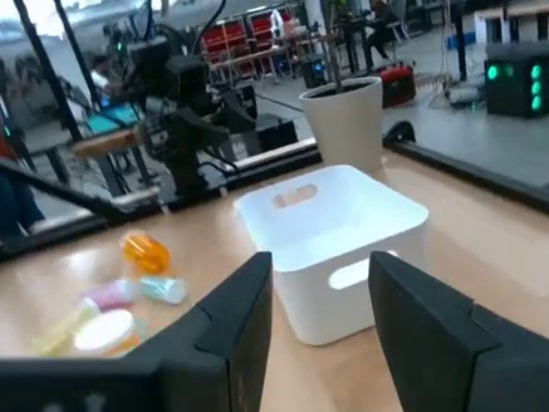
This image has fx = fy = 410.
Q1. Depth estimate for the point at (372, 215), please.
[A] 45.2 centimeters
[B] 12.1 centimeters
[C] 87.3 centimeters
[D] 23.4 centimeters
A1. A

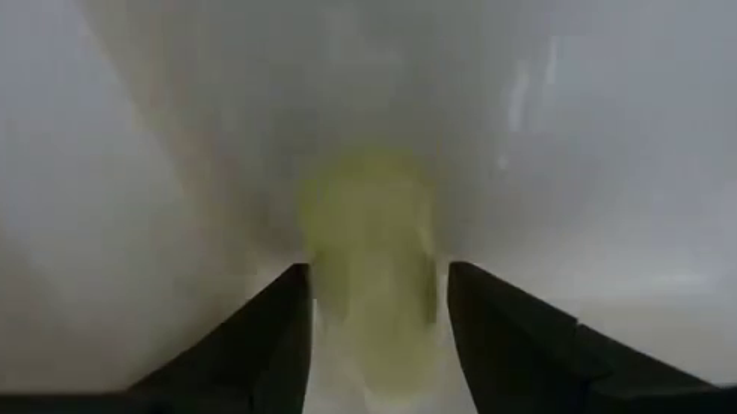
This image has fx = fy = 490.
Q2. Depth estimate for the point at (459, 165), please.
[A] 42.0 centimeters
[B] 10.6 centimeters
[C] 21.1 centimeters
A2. B

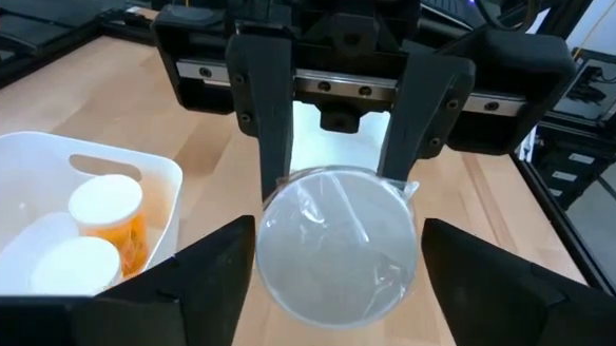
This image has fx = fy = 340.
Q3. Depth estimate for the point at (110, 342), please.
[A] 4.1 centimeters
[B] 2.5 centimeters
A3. A

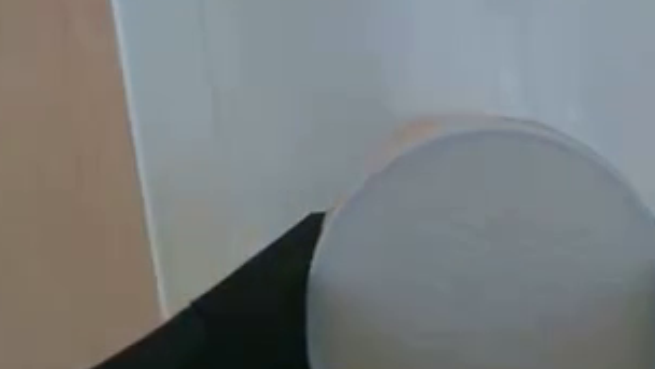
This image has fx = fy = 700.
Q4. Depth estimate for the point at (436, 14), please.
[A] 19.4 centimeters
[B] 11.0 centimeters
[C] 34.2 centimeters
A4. A

